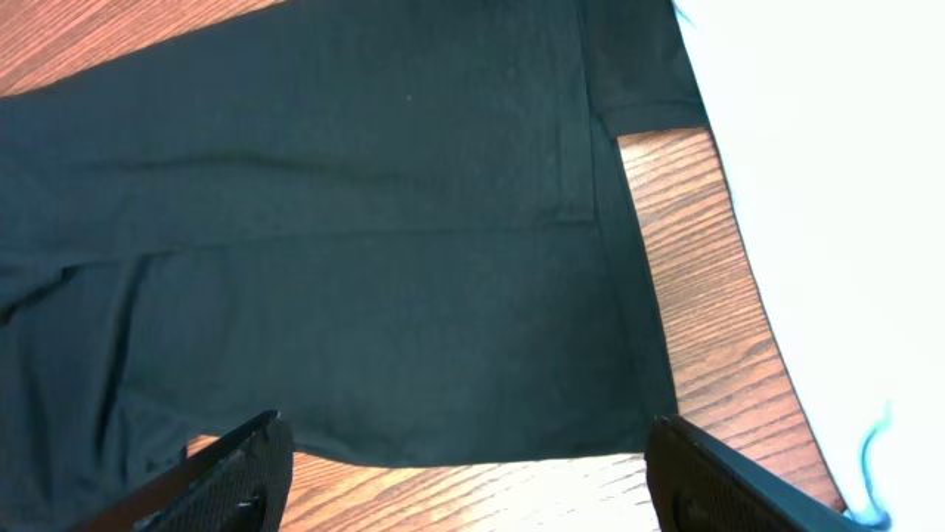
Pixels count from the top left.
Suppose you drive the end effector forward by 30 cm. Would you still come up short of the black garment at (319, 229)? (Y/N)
N
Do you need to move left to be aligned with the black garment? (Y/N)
Y
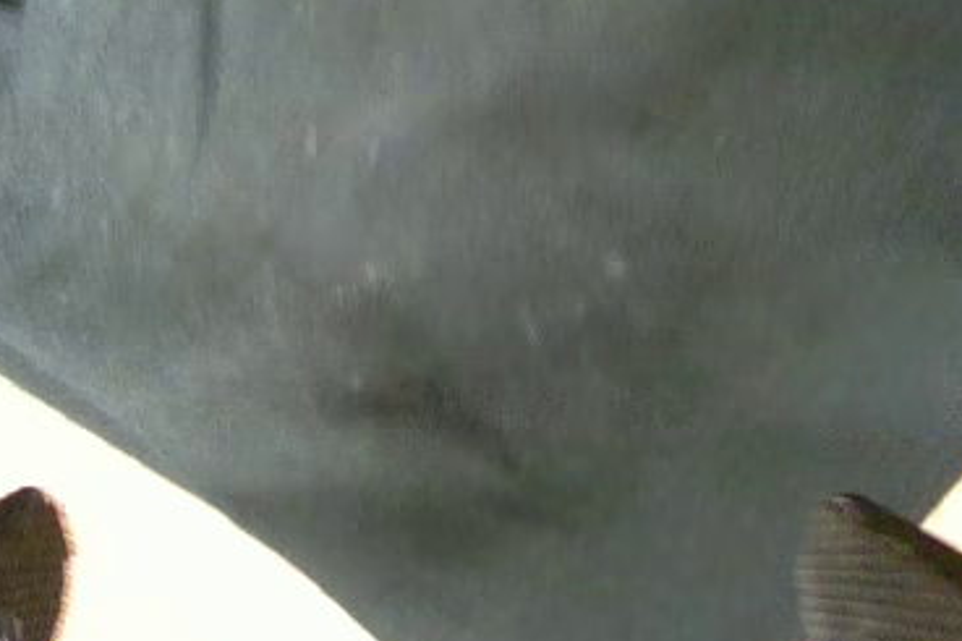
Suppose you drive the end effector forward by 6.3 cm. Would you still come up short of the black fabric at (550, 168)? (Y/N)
Y
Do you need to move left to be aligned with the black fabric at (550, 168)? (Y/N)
N
